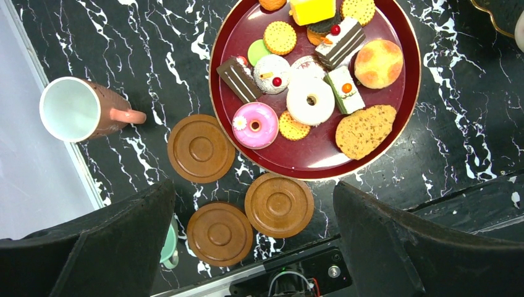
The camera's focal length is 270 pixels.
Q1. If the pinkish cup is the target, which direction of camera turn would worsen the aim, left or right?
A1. right

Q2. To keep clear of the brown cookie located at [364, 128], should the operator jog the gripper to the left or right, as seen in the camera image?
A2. left

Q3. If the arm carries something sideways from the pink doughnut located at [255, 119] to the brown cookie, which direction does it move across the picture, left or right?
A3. right

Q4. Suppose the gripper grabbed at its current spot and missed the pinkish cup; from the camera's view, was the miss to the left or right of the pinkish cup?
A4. right

